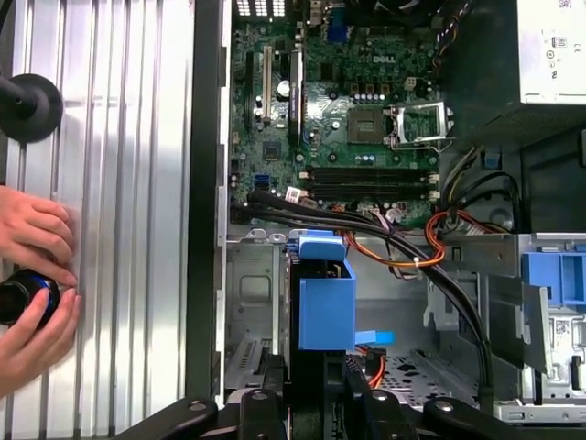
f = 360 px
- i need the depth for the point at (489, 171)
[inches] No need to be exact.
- 17 inches
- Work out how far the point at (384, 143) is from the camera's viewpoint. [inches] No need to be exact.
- 17 inches
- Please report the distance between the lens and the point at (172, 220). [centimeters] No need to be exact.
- 43 centimeters
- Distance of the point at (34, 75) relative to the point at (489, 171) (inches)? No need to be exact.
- 22 inches
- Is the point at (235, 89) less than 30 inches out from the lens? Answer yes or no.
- Yes
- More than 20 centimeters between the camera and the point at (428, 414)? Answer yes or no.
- No
